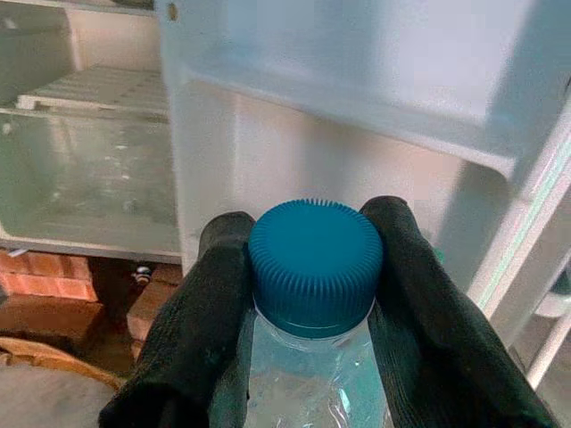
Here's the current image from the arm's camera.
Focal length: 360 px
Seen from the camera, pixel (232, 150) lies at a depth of 0.459 meters.
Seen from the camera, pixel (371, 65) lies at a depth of 0.308 meters.
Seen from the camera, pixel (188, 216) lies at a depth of 0.464 meters.
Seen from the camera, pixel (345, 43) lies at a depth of 0.315 meters.
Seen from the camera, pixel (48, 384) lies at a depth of 0.723 meters.
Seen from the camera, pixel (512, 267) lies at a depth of 0.236 meters.
